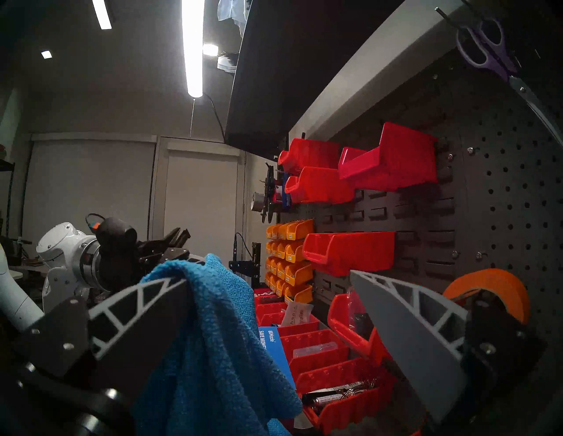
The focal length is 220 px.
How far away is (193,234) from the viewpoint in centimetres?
249.7

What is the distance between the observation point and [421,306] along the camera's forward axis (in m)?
0.070

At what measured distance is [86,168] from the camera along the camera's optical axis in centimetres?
218.1

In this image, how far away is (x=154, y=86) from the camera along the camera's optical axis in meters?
2.296

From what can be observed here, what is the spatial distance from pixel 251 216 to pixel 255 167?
0.592 meters

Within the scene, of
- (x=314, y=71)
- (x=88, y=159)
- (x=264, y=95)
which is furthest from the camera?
(x=88, y=159)

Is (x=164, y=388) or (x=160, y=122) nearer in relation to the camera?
(x=164, y=388)

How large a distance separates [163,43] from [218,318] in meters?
2.528

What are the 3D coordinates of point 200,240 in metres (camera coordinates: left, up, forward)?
(0.928, -0.294, 2.515)

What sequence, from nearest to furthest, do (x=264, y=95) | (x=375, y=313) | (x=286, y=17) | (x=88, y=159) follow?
1. (x=375, y=313)
2. (x=286, y=17)
3. (x=264, y=95)
4. (x=88, y=159)

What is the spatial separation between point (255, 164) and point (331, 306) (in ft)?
7.858

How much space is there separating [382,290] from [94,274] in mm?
329

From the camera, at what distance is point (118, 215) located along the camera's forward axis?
2.272 m

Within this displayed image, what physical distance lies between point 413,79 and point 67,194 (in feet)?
10.571

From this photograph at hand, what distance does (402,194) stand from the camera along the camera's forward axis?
0.396 m

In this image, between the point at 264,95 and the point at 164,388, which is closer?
the point at 164,388

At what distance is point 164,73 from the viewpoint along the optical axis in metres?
2.108

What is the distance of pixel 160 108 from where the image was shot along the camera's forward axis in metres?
2.474

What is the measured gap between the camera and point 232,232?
8.651ft

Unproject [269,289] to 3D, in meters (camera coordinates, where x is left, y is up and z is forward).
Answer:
(0.037, -0.335, 0.964)

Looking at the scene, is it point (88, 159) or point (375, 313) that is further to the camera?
point (88, 159)

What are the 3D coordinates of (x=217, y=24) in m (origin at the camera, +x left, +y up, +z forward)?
(0.501, 1.588, 1.523)

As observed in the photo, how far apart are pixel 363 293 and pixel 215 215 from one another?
2.624 metres
